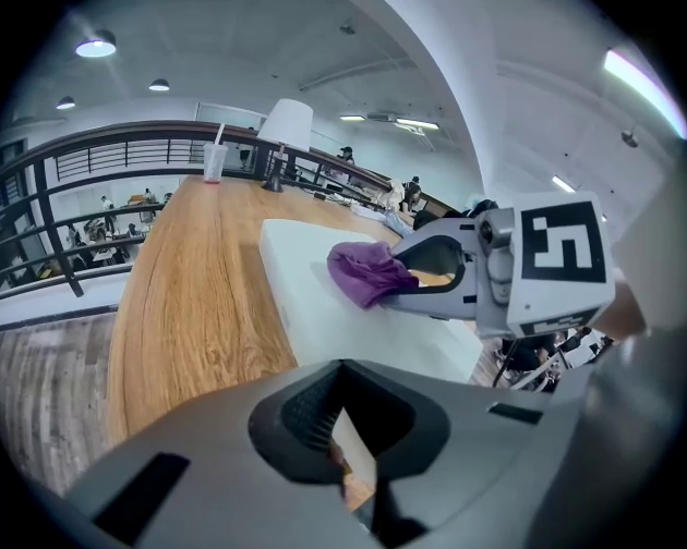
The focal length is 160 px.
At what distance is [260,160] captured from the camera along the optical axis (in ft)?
2.289

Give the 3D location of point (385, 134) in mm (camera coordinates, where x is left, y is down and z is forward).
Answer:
(-1341, -4460, 4235)

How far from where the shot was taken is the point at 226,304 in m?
0.170

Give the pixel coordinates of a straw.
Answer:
(219, 134)

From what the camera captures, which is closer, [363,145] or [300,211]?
[300,211]

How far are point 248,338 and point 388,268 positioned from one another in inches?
6.40

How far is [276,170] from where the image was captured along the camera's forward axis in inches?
23.59

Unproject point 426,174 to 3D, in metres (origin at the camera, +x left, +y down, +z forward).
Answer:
(-2.397, -2.875, 4.033)

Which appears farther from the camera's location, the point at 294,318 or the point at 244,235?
the point at 244,235

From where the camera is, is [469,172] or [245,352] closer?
[245,352]

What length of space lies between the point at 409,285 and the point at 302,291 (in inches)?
4.08

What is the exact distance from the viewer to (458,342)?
171mm

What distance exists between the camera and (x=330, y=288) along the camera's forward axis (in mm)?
164

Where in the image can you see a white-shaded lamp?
(287,122)

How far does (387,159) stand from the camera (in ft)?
14.640

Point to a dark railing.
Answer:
[101, 149]

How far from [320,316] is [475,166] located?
534.0 centimetres

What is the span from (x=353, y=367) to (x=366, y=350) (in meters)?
0.041

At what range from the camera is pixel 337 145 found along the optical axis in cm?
477.0

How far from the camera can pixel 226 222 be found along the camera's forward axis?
0.299 m
